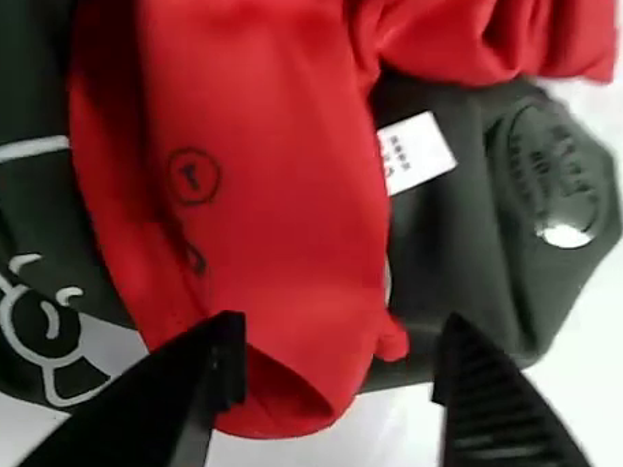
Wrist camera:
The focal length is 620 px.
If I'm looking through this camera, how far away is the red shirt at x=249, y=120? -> Roughly 5.3 in.
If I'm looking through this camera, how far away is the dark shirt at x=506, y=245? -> Around 5.9 in.
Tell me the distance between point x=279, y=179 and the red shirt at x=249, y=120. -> The distance is about 0.6 in.
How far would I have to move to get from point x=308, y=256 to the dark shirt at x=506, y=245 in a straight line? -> Around 1.9 in, point to point.
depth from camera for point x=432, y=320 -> The camera is 6.2 in from point x=432, y=320.
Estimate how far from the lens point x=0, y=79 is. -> About 5.7 in from the camera.
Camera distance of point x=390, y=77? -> Point x=390, y=77 sits about 6.0 in away.
